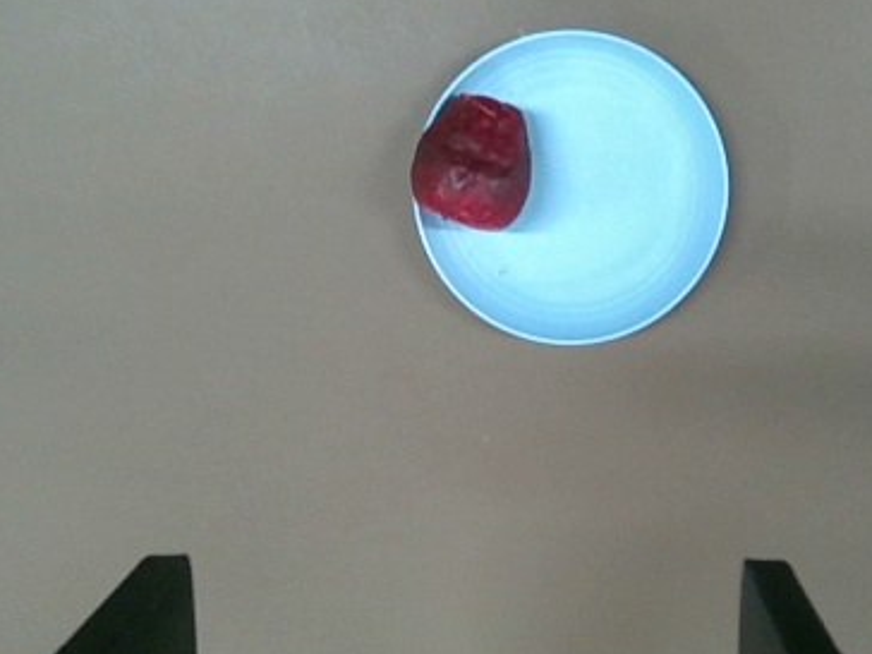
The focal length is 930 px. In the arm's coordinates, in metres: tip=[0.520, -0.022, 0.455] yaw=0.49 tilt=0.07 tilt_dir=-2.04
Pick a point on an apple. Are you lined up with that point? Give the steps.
Apple: at (475, 159)
Going straight down, the gripper lands at: (550, 270)
Gap right in the image ≈ -0.041 m
Gap up in the image ≈ 0.074 m
Image right, in the arm's axes = (cos(yaw), sin(yaw)) = (cos(0.49), sin(0.49)) = (0.882, 0.471)
Image up, in the arm's axes = (-sin(yaw), cos(yaw)) = (-0.471, 0.882)
Move = gap right * image right + gap up * image up = -0.041 * (0.882, 0.471) + 0.074 * (-0.471, 0.882) = (-0.071, 0.046) m
Target = tip + move = (0.520, -0.022) + (-0.071, 0.046) = (0.449, 0.024) m
Length of the move = sqrt((-0.071)^2 + 0.046^2) = 0.085 m
Lined up (within 0.02 m)? 0.085 >= 0.02, so no
